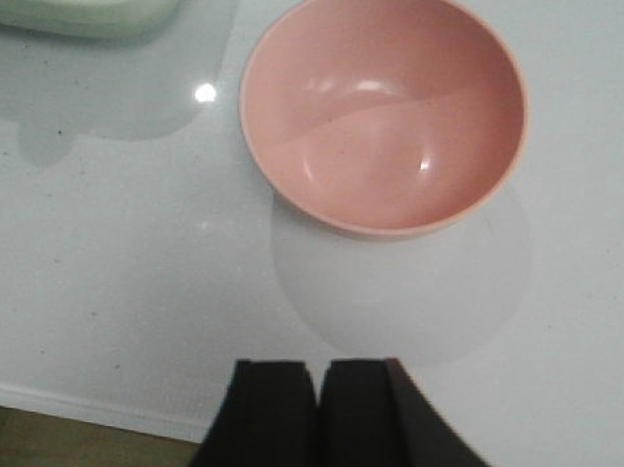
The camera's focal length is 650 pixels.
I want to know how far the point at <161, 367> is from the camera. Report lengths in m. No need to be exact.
The point at <161, 367> sits about 0.32 meters away.
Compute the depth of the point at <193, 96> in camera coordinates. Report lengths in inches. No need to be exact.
Close to 15 inches.
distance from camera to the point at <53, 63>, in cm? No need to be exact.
About 38 centimeters from the camera.
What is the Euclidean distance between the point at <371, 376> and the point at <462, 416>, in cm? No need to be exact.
Around 23 centimeters, point to point.
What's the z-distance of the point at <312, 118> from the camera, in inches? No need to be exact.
13 inches from the camera.
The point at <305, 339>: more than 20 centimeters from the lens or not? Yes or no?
Yes.
